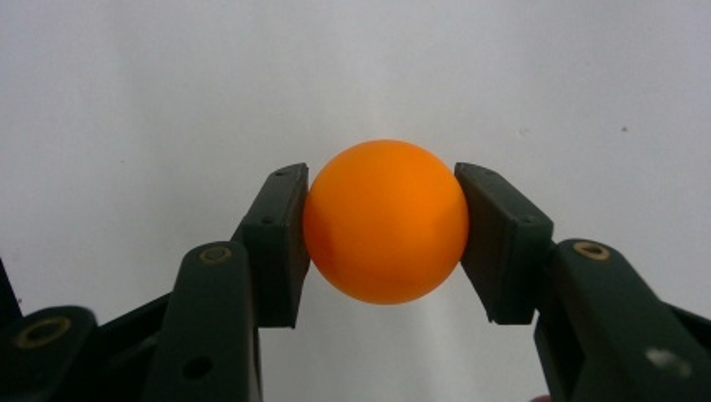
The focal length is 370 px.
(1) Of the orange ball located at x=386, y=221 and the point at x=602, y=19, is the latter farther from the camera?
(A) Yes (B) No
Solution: A
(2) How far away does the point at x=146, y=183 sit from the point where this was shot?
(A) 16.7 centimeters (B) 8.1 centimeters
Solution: A
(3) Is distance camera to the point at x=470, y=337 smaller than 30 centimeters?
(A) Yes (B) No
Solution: A
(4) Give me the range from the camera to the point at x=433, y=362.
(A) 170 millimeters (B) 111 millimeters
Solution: A
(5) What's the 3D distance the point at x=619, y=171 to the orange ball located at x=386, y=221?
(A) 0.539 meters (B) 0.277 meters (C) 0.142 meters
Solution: C
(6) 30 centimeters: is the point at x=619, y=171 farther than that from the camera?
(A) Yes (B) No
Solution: B
